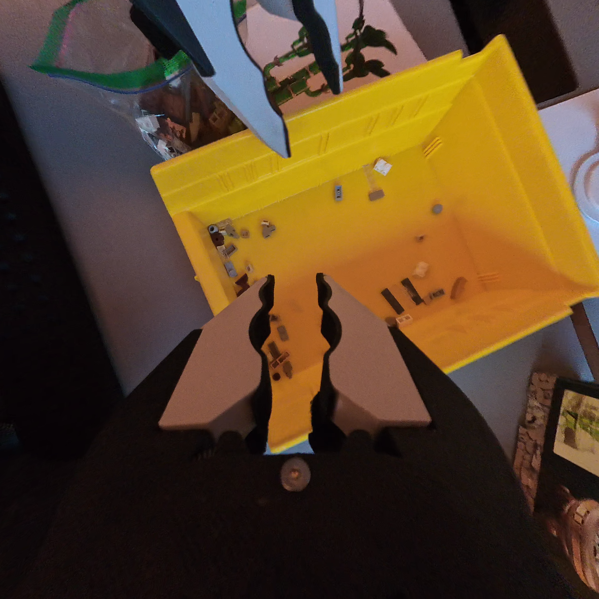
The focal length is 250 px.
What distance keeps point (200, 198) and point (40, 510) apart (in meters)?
0.291

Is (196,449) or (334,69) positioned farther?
(334,69)

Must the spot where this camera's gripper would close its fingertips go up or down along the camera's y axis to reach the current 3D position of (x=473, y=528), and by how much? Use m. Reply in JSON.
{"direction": "down", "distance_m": 0.053}

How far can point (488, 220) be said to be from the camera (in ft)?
0.829

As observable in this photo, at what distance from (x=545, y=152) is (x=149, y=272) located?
1.202 feet

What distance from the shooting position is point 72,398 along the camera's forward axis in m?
0.243

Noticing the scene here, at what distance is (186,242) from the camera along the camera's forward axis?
0.224 meters

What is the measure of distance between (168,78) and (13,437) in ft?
1.153

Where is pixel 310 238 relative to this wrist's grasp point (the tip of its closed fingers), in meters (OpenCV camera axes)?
(0.014, -0.054, 0.126)

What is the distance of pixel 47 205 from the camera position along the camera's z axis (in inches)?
10.20

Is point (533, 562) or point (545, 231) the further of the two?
point (545, 231)

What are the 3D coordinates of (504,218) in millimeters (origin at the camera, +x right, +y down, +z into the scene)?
(194, -77, 238)

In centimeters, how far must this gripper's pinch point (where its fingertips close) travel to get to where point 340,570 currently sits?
12.7

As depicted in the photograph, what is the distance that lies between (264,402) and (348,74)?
361 millimetres

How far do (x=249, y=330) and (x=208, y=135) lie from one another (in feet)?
0.765

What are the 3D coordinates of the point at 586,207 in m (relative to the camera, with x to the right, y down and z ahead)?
(0.332, -0.106, 0.291)

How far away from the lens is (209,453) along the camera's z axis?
64mm

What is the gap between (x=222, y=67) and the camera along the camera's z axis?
12.1 cm

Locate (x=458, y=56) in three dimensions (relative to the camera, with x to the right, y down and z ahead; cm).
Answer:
(11.8, -18.1, 18.7)

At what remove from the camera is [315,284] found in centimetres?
27.8

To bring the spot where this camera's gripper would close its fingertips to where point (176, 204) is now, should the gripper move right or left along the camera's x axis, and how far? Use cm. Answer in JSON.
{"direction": "left", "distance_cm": 10.2}

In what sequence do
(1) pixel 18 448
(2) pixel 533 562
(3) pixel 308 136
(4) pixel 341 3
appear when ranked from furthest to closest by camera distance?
(4) pixel 341 3
(1) pixel 18 448
(3) pixel 308 136
(2) pixel 533 562

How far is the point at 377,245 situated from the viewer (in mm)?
283

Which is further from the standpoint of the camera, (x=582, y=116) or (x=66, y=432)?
(x=582, y=116)

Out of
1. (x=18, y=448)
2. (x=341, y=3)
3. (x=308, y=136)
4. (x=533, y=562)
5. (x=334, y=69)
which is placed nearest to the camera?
(x=533, y=562)

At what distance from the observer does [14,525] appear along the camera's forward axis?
192 mm

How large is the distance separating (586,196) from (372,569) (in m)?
0.437
